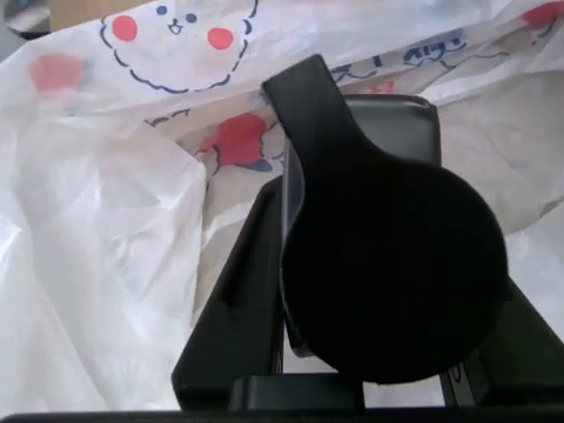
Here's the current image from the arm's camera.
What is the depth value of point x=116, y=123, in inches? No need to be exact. 8 inches.
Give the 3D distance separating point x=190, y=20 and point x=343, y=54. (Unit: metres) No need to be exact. Approximately 0.07 metres.
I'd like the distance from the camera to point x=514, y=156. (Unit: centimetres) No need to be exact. Point x=514, y=156 sits about 15 centimetres away.
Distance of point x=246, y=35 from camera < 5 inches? No.
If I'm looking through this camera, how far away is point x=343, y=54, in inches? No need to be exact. The depth is 7 inches.
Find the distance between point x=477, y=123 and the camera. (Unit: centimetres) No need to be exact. Roughly 16 centimetres from the viewpoint.
